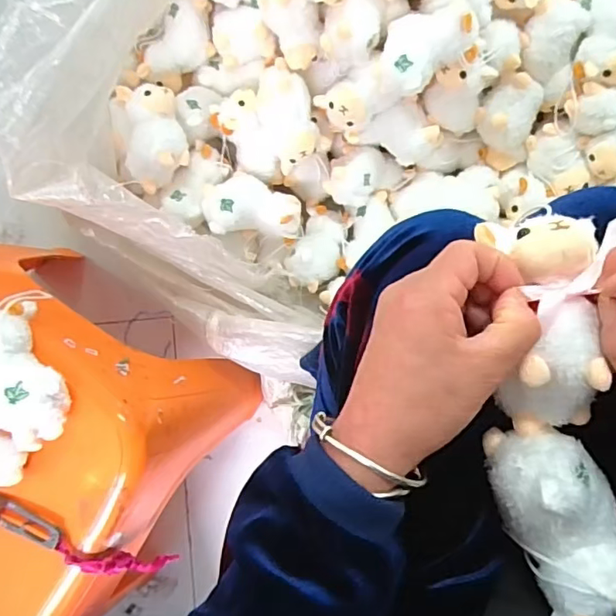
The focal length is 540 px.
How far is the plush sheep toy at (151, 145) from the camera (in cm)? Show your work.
Edge pixels: (145, 83), (161, 188)
Physical size ~ 13.1 cm
Size in pixels = sqrt((161 - 145)**2 + (188 - 83)**2) = 106 px
Distance = focal length * physical size / size in pixels = 540 * 13.1 / 106 = 66.7 cm
